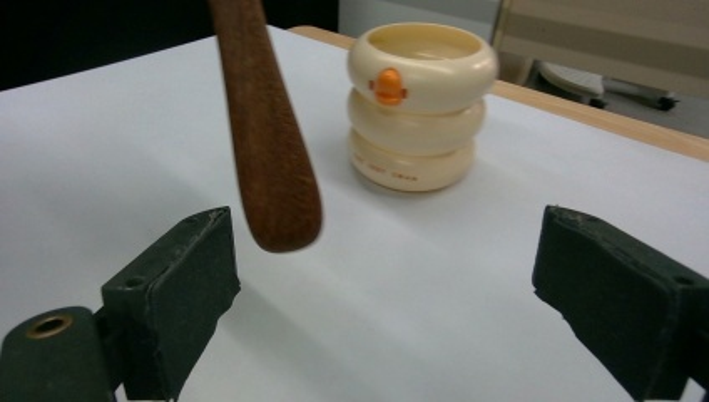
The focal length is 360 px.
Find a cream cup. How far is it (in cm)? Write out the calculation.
Location: (422, 66)
Edge pixels: (348, 68), (497, 68)
Span in the image = 497 − 348 = 149 px
Physical span ≈ 9.8 cm
Depth = focal length × physical span / span in the image = 360 × 9.8 / 149 = 23.7 cm
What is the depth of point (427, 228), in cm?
25.3
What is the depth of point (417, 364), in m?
0.18
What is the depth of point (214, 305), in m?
0.08
